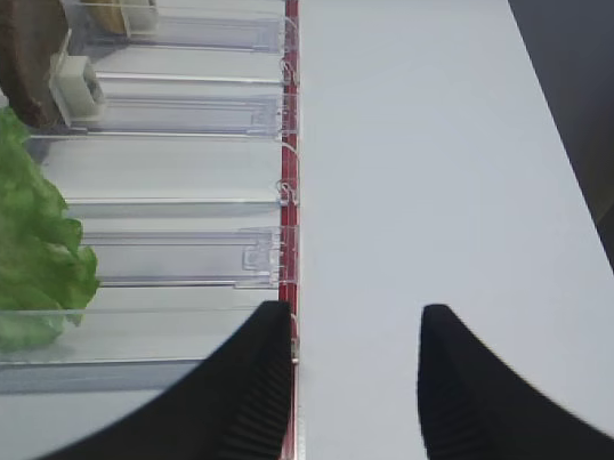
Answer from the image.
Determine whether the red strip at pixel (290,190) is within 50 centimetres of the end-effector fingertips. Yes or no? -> yes
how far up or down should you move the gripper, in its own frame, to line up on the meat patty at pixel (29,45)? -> up: 4.2 centimetres
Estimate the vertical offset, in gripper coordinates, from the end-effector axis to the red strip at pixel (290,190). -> down: 4.9 centimetres
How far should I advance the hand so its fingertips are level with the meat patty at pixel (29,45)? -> 22.2 centimetres
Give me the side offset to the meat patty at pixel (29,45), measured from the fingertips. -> left: 18.4 centimetres
